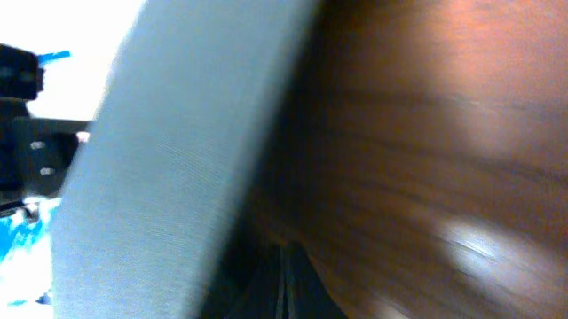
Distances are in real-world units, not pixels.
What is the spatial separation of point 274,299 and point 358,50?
6.6 centimetres

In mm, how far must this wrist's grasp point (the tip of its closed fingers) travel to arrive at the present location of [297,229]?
19

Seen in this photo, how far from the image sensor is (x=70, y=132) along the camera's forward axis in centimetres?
23.5

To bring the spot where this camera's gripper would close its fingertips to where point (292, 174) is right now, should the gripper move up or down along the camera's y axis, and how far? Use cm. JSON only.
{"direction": "up", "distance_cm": 2.9}

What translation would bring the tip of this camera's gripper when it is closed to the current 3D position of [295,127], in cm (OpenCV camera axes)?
(0.5, -4.6, 0.7)

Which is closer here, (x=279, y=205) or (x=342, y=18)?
(x=342, y=18)

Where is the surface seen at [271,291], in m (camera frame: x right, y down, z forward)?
(-0.002, 0.030, 0.065)

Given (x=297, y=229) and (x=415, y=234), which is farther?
(x=297, y=229)

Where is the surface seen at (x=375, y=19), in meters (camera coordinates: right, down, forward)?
(0.024, -0.036, 0.074)

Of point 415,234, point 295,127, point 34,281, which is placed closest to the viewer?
point 415,234

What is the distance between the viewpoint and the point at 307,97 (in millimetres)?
95

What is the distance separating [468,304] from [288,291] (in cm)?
4.2

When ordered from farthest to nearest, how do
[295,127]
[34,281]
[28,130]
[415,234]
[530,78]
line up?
[34,281], [28,130], [295,127], [415,234], [530,78]

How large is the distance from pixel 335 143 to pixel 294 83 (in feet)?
0.081

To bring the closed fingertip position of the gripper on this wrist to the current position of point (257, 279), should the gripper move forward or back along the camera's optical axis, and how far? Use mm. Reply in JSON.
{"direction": "back", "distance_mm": 24}

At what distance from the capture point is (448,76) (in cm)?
6.3

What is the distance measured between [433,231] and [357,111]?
0.037 m

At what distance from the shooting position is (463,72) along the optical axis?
0.060 metres

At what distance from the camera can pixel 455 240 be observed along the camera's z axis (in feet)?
0.217

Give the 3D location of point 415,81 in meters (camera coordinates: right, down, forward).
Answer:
(0.032, -0.018, 0.068)

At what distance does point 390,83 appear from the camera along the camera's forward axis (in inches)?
2.89

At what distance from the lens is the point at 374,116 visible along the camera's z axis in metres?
0.078

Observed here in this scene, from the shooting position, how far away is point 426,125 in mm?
68

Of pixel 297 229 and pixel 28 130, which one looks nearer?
pixel 297 229

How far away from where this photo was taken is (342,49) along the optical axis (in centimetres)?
8.2

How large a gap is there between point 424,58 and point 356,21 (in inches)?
0.88

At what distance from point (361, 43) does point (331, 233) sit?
6.0 centimetres
